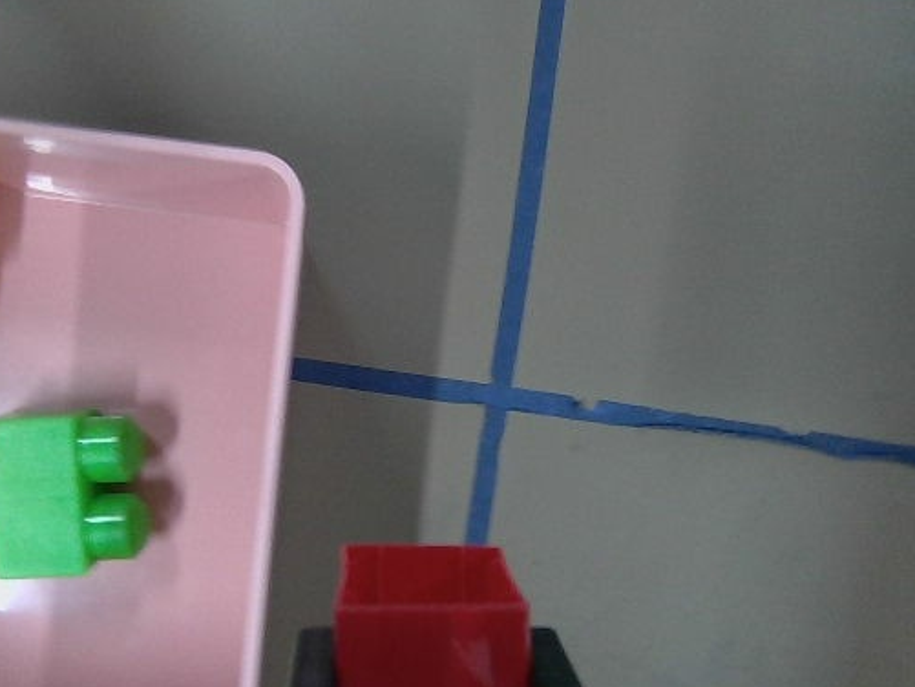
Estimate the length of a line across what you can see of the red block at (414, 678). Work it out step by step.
True span ~ 3.1 cm
Edge pixels: (335, 678), (530, 678)
Apparent span = 530 - 335 = 195 px
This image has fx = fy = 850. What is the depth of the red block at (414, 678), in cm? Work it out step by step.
Distance = focal length * true span / apparent span = 850 * 3.1 / 195 = 13.5 cm
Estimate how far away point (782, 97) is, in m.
0.349
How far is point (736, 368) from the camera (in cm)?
35.7
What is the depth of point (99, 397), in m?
0.363
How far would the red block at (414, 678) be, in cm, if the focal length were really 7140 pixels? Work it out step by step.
Distance = focal length * true span / apparent span = 7140 * 3.1 / 195 = 113.5 cm
